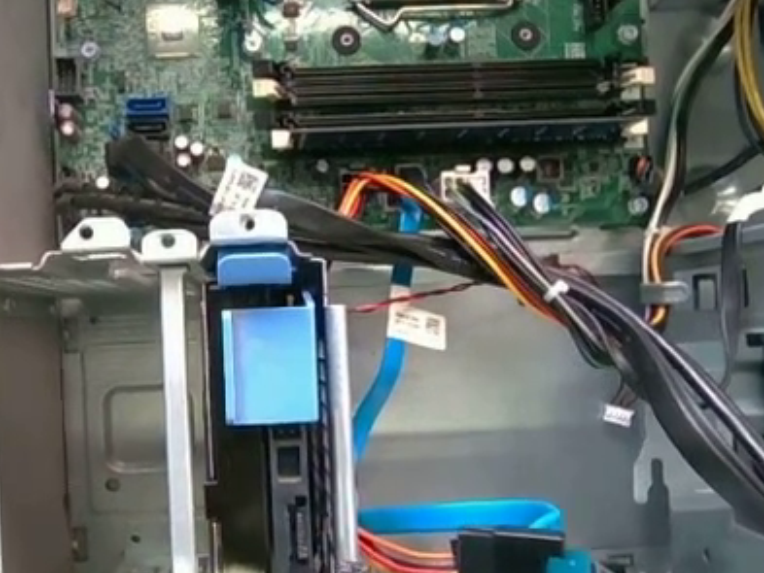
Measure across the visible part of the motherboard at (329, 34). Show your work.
True span ~ 24.3 cm
Edge pixels: (53, 34), (644, 34)
Span in the image = 644 - 53 = 591 px
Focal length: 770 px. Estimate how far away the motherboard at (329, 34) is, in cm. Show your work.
Distance = focal length * true span / span in the image = 770 * 24.3 / 591 = 31.7 cm
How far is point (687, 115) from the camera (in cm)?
31.8
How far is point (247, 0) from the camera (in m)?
0.305
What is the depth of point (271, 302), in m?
0.178
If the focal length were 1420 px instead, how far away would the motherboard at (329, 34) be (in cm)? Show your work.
Distance = focal length * true span / span in the image = 1420 * 24.3 / 591 = 58.4 cm
